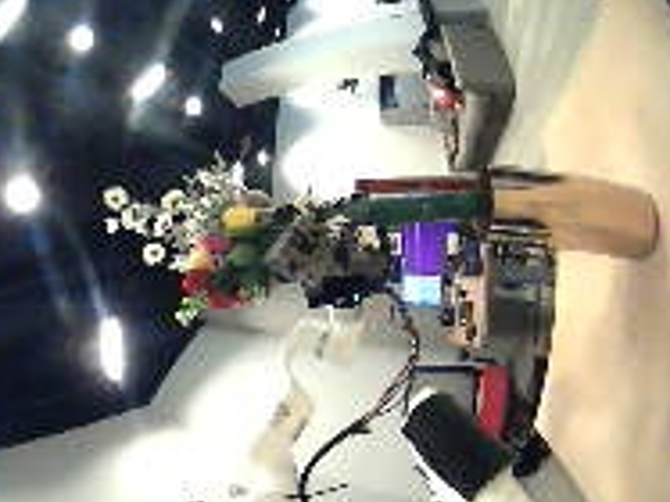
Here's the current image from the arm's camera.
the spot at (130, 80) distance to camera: 2.42 m
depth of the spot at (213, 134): 3.91 m
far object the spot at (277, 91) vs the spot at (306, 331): The spot at (277, 91)
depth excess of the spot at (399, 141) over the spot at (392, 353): 1.59 m
